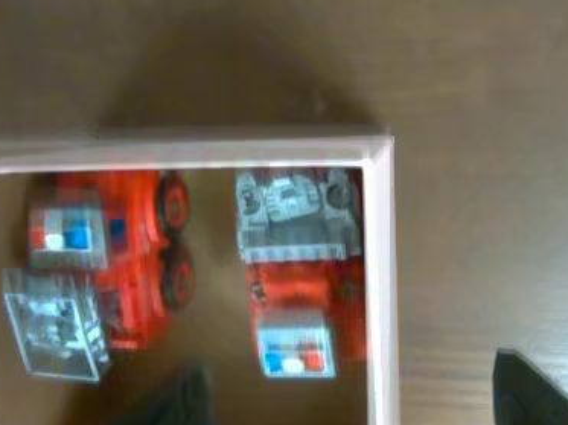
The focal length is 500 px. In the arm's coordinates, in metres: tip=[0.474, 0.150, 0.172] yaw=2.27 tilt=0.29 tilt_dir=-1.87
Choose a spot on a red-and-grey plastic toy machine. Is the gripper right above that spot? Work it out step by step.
Red-and-grey plastic toy machine: at (101, 290)
Where the gripper would land: (375, 258)
Error right in the image ≈ -0.131 m
Error up in the image ≈ -0.033 m
Image right, in the arm's axes = (cos(yaw), sin(yaw)) = (cos(2.27), sin(2.27)) = (-0.644, 0.765)
Image up, in the arm's axes = (-sin(yaw), cos(yaw)) = (-0.765, -0.644)
Move = error right * image right + error up * image up = -0.131 * (-0.644, 0.765) + (-0.033) * (-0.765, -0.644) = (0.110, -0.079) m
Goal = tip + move = (0.474, 0.150) + (0.110, -0.079) = (0.584, 0.071) m
Length of the move = sqrt(0.110^2 + (-0.079)^2) = 0.135 m
Lined up (within 0.02 m)? 0.135 >= 0.02, so no
